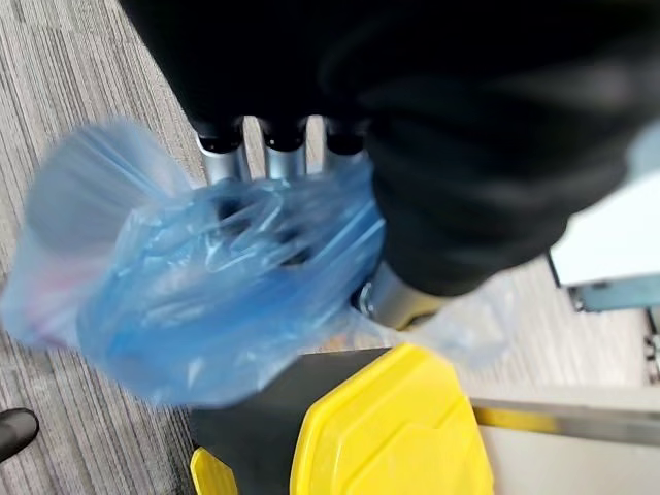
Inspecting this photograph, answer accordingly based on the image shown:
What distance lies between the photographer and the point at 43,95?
53.6 cm

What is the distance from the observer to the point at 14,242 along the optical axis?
1.584 feet

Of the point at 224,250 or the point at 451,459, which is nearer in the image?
the point at 224,250

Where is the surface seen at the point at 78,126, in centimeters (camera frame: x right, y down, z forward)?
(-44.8, -24.3, 56.1)

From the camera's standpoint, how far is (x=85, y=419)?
49.9 cm

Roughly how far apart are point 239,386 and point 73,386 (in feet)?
1.776

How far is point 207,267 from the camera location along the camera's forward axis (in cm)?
12.6

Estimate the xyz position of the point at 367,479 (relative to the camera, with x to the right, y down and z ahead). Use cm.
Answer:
(3.0, 21.0, 31.8)

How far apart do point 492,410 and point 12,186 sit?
820mm

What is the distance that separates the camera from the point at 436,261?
2.59 inches

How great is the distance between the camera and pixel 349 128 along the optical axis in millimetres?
106

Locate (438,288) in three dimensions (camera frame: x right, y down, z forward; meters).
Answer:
(0.024, 0.005, 0.074)

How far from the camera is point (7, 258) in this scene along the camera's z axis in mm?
474

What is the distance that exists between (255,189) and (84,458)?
595 mm

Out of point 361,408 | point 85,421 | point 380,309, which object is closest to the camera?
point 380,309

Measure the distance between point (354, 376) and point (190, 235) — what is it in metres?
0.303

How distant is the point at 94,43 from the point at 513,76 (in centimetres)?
82.5

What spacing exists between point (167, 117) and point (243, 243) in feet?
2.245

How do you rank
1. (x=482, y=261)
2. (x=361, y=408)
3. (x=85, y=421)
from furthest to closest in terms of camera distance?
(x=85, y=421)
(x=361, y=408)
(x=482, y=261)

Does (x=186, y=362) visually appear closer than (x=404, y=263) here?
No

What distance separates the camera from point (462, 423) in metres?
0.451

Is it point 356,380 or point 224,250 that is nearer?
point 224,250

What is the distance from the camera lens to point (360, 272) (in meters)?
0.122
